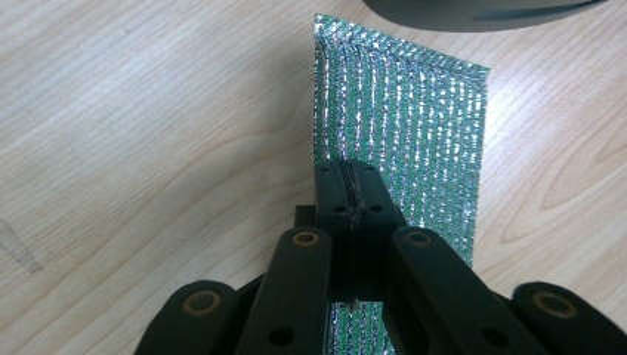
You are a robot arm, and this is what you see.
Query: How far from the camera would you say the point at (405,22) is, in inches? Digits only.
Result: 5.7
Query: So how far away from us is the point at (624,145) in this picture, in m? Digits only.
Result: 0.172
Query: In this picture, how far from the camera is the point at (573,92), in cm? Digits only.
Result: 16.4
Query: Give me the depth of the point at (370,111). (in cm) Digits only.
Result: 12.7
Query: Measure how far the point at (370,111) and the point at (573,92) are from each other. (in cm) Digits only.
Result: 11.8
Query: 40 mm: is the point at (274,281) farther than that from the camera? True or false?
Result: true
